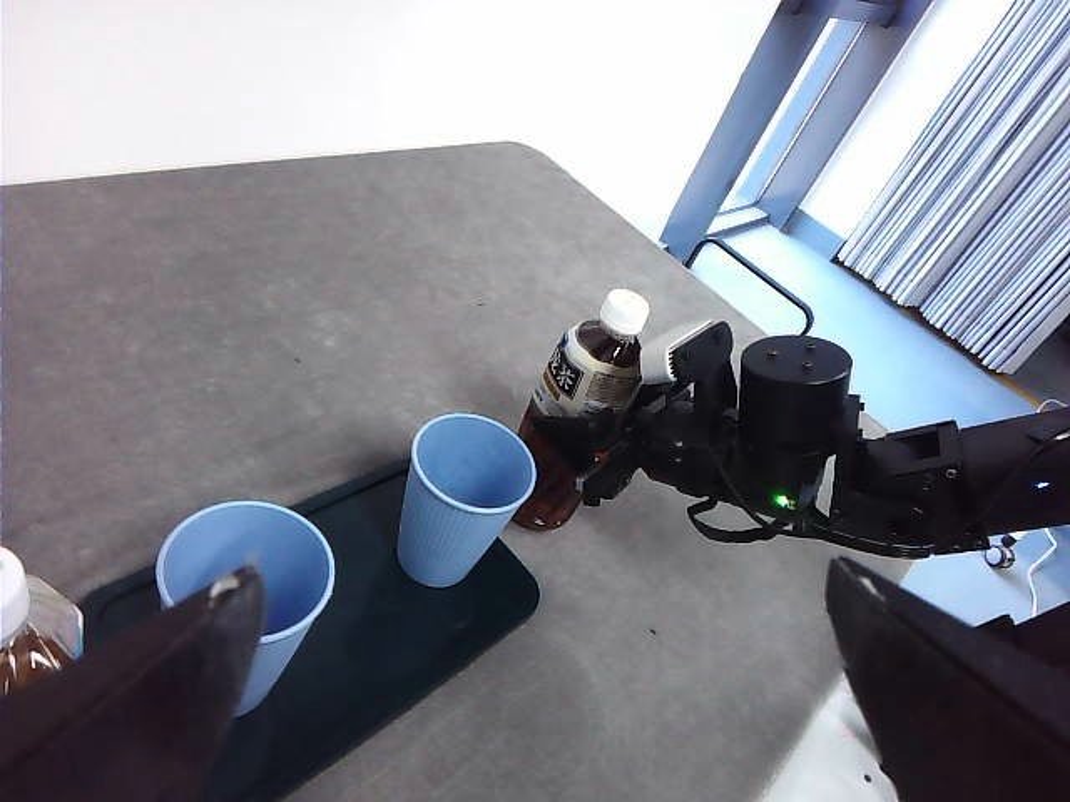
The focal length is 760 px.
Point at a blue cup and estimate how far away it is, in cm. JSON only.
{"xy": [473, 468], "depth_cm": 55.0}
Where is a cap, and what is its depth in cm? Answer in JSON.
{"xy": [626, 309], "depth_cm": 51.4}
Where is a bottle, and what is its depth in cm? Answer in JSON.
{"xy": [589, 376], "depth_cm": 53.1}
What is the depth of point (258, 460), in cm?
58.1
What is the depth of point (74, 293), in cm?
63.0
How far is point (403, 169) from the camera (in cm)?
100.1
